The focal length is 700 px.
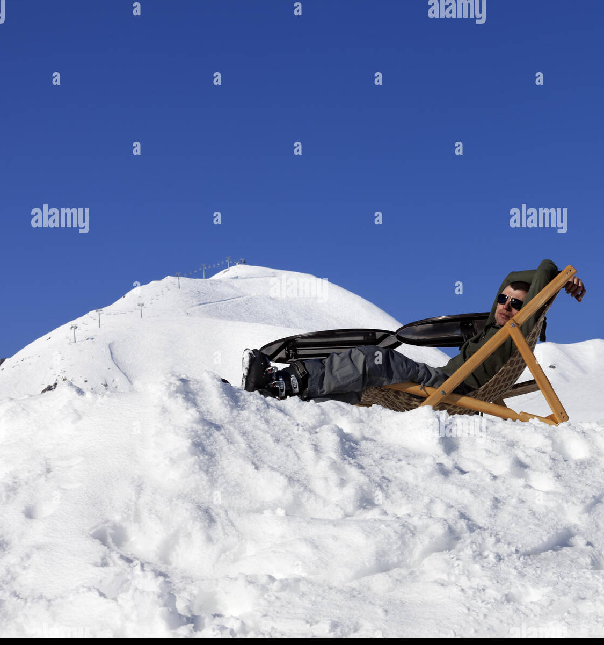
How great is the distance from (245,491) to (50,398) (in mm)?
1566

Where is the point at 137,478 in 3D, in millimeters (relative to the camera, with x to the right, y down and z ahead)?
(-755, 716, 3211)

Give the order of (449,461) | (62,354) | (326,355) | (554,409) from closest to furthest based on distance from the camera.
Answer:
(449,461) < (554,409) < (326,355) < (62,354)

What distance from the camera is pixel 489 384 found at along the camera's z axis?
491 cm

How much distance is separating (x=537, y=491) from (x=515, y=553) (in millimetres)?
633

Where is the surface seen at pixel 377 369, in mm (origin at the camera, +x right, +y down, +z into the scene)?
(527, 332, 4902)

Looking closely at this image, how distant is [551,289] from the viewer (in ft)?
15.8

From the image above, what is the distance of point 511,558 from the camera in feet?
8.91

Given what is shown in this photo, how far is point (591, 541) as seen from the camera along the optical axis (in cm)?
300

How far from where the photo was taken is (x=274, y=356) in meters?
5.90

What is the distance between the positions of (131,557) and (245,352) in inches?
90.3

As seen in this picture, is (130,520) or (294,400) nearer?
(130,520)

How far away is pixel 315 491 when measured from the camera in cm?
317

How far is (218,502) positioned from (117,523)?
43 cm

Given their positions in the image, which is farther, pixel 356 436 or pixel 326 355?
pixel 326 355

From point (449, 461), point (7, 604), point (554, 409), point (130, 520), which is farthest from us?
point (554, 409)

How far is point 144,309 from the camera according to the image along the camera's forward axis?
44.8 metres

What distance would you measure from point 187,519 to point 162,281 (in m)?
50.0

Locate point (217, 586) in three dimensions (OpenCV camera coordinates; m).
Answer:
(-0.31, 0.95, 2.54)

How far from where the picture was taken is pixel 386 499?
3153mm

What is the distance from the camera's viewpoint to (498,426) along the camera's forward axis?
4.07 m

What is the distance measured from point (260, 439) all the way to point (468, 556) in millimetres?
1254

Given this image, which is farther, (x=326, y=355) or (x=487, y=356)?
(x=326, y=355)
